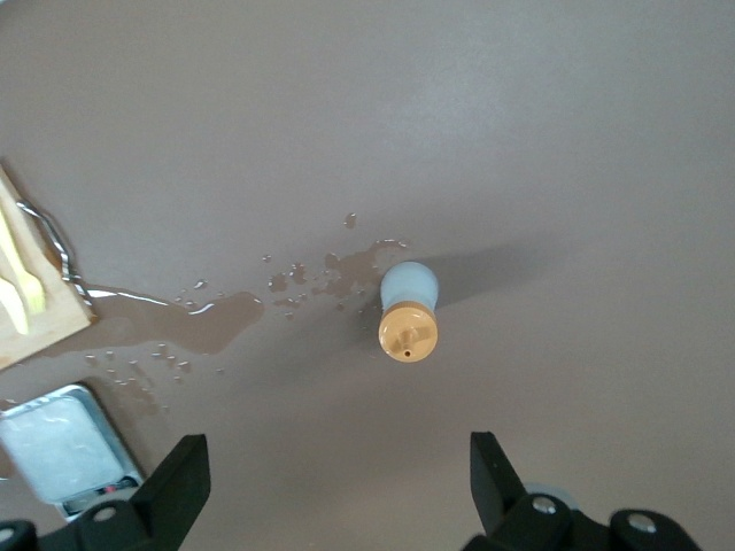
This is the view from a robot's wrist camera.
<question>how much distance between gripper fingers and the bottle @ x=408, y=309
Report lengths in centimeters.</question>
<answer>23.9 centimeters</answer>
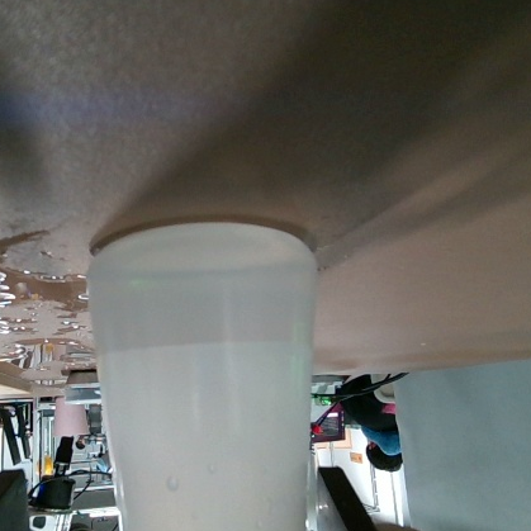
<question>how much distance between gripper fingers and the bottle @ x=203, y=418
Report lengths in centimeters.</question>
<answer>5.2 centimeters</answer>
